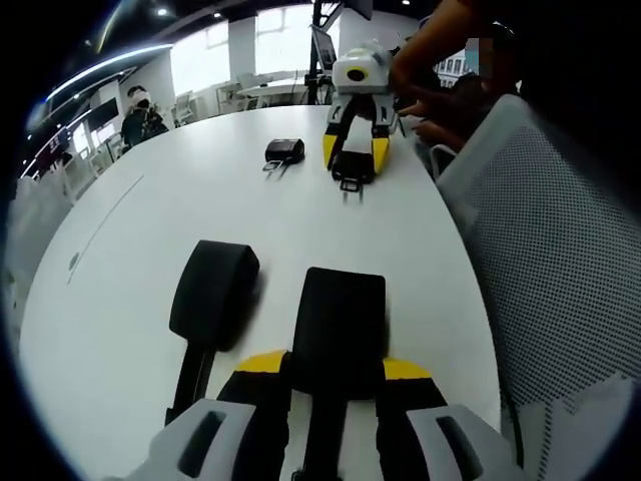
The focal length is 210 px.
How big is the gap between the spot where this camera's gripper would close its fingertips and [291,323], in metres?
0.041

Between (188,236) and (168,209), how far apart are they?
0.086 meters

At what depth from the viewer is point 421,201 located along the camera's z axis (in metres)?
0.233

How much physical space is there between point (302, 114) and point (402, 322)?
567mm

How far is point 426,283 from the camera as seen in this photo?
16.2 cm

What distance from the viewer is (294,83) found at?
139.9 cm

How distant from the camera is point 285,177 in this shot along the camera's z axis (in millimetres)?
256

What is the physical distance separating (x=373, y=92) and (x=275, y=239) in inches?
9.68

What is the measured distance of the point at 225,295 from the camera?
0.401 feet

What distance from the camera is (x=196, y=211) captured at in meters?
0.216

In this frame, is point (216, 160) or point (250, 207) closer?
point (250, 207)

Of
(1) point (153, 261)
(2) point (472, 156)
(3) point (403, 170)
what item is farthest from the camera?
(3) point (403, 170)

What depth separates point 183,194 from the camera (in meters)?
0.242

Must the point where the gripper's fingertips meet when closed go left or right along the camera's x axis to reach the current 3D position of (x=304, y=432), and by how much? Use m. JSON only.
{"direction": "left", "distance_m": 0.019}

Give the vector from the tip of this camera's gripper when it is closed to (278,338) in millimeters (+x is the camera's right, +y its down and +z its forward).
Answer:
(-39, -3, 17)

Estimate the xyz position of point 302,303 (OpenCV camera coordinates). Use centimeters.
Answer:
(-1.6, 2.6, 11.5)

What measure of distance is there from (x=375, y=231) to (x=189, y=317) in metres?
0.171

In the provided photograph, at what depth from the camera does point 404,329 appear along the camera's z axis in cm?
13.8

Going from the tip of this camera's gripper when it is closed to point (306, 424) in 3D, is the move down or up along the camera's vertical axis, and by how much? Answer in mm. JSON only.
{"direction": "down", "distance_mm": 42}

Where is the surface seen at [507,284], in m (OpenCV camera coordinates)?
(0.170, 0.028, 0.151)

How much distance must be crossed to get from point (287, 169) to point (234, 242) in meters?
0.137

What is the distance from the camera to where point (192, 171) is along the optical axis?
0.286m

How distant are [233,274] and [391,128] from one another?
10.04 inches

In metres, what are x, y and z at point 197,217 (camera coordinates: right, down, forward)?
(-0.154, -0.043, 0.208)

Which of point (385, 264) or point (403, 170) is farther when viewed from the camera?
point (403, 170)

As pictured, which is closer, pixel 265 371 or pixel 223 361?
pixel 265 371

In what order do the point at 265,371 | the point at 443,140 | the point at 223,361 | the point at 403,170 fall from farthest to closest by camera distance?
the point at 443,140 > the point at 403,170 > the point at 223,361 > the point at 265,371
